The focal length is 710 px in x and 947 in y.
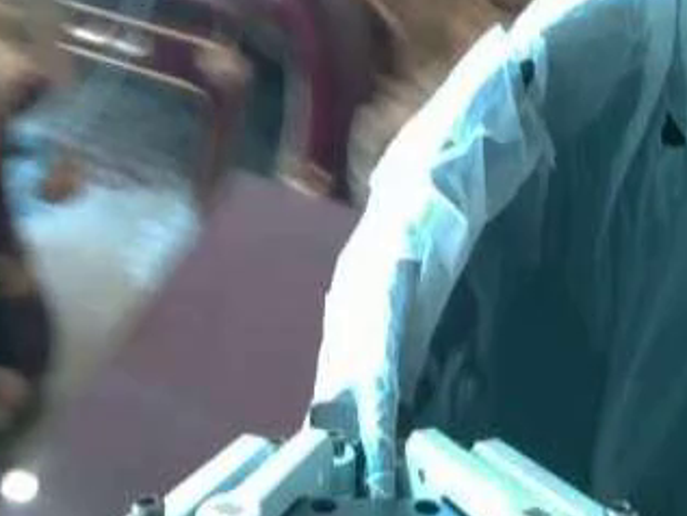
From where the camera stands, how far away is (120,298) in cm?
157.1

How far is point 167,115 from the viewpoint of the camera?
2.048 metres

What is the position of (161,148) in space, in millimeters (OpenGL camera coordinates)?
(-514, 235, -1960)

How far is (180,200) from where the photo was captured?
181.8 centimetres

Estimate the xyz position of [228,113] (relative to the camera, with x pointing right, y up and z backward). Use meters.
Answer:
(-0.262, 0.249, -1.582)

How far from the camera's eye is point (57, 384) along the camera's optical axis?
1.381m

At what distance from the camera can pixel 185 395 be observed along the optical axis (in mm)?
738

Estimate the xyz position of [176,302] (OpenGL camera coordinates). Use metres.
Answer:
(-0.198, -0.038, -0.835)

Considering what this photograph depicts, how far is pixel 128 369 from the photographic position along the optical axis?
0.756 meters

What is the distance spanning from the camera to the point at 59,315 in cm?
151.8

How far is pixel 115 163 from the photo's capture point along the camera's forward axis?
1.909 meters

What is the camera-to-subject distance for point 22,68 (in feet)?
3.329
